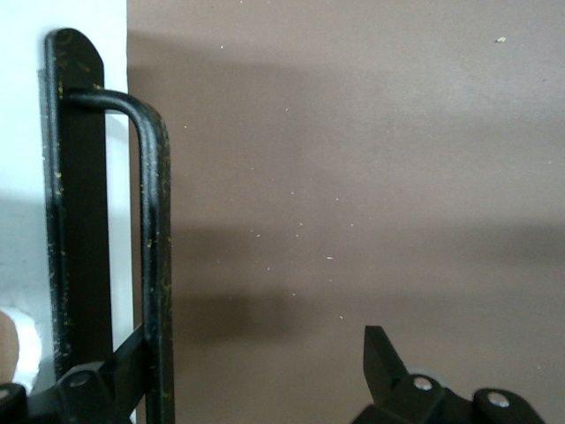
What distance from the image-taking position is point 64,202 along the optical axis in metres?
0.138

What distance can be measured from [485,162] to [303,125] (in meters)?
0.153

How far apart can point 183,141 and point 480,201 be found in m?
0.253

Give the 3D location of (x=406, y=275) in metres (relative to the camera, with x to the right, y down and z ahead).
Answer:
(0.104, 0.051, 0.293)

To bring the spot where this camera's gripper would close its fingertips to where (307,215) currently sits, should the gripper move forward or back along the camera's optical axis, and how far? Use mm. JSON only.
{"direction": "forward", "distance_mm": 126}

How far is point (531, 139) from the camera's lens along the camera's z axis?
276 mm

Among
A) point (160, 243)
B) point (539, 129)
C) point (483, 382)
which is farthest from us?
point (483, 382)

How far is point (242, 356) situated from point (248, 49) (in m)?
0.263

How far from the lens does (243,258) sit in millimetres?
296

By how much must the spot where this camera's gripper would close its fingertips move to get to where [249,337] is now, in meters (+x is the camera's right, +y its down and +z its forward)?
(-0.022, 0.046, 0.140)

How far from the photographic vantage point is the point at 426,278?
0.960 ft

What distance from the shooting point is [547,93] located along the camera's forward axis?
272mm

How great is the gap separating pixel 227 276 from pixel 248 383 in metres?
0.102

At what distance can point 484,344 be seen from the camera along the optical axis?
29.7 cm

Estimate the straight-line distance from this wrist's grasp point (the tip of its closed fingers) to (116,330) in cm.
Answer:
7.2

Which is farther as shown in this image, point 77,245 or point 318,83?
point 318,83

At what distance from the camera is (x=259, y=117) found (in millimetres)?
281

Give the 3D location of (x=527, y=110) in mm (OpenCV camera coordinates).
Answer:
(196, -85, 274)

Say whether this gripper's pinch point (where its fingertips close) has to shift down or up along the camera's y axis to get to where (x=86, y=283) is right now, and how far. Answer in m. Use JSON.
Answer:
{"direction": "up", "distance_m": 0.033}

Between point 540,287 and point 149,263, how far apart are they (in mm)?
318

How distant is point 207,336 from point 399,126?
24.5cm

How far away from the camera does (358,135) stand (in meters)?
0.281

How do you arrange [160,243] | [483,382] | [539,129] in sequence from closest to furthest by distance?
1. [160,243]
2. [539,129]
3. [483,382]

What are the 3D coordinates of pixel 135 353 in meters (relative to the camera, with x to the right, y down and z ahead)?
(-0.056, 0.051, 0.126)

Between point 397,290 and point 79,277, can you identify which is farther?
point 397,290

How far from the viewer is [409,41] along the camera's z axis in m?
0.271

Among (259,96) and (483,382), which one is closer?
(259,96)
